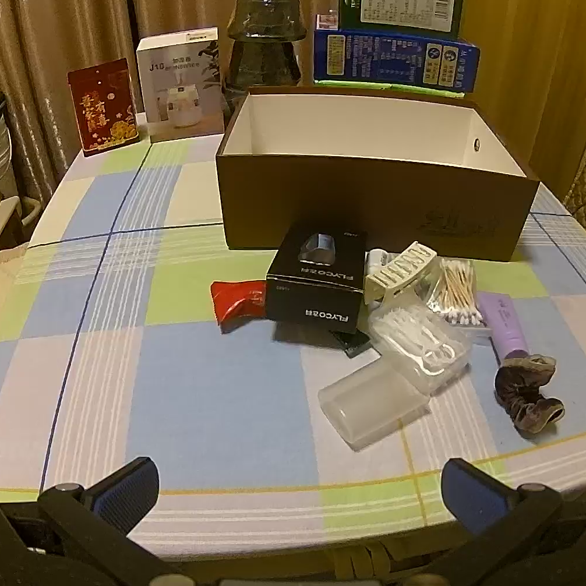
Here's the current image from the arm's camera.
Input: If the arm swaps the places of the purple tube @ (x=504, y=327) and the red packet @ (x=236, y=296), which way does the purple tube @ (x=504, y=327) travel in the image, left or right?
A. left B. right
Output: A. left
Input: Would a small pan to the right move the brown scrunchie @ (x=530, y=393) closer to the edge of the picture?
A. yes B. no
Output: B. no
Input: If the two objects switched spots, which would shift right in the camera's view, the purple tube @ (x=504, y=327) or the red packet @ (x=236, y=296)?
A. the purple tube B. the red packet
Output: B. the red packet
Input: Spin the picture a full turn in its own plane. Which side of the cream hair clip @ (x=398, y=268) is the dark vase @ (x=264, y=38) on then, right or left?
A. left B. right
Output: A. left
